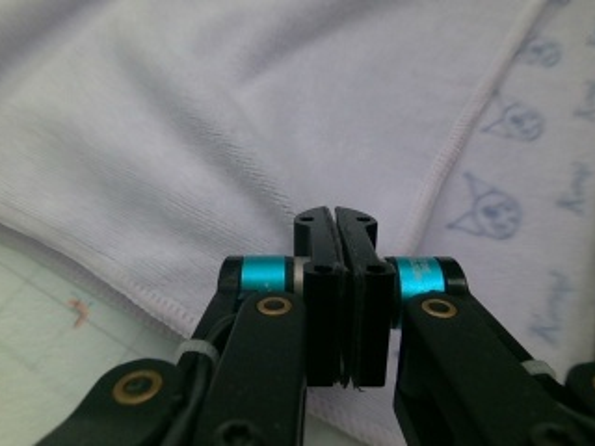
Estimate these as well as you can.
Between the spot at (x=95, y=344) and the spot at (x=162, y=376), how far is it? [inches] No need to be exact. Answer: 4
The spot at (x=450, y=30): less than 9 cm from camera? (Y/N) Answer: N.
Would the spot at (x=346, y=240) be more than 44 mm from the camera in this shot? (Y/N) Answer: Y.
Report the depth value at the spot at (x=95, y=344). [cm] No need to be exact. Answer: 13
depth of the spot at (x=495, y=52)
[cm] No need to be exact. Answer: 20
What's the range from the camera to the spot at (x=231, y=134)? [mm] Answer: 161
